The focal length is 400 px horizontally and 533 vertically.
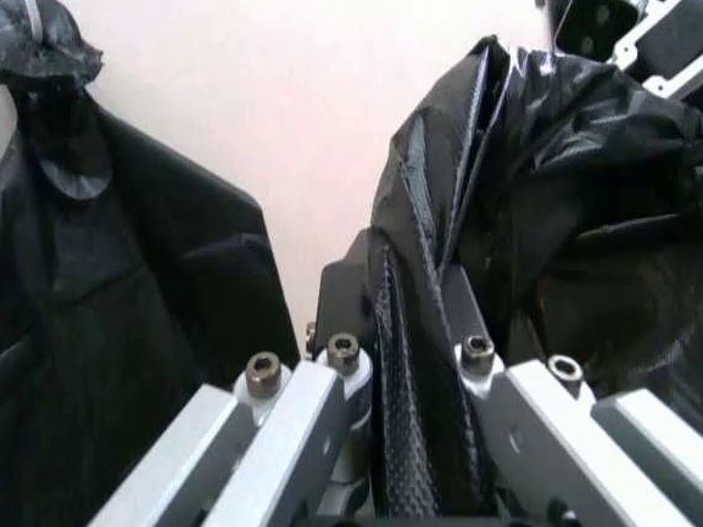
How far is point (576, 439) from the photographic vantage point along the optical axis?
0.212ft

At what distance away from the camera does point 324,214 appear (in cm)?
59.0

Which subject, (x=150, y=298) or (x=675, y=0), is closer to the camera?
(x=675, y=0)

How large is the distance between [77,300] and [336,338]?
12.71 inches

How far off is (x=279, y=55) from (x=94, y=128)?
10.40 inches

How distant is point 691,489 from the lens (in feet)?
0.204

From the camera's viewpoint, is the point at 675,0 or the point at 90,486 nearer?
the point at 675,0

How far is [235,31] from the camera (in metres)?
0.488

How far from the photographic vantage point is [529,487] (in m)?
0.075

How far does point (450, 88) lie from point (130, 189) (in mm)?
329

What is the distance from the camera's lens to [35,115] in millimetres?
312

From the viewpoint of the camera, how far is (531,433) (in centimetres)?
7.2

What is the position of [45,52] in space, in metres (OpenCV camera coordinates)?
(-0.244, -0.126, 0.312)

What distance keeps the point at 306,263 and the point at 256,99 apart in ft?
0.580

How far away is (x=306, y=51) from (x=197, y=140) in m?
0.217

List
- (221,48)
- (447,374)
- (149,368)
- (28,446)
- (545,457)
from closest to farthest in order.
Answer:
(545,457), (447,374), (28,446), (149,368), (221,48)

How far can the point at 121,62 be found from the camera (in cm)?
38.5

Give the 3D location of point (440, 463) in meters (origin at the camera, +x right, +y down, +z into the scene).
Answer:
(0.020, 0.034, 0.090)

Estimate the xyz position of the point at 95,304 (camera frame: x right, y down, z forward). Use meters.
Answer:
(-0.221, 0.027, 0.341)

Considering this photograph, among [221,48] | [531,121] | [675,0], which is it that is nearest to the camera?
[531,121]

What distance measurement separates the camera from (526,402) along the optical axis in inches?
2.88

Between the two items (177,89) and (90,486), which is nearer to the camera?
(90,486)

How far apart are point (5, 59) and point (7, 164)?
2.40 inches
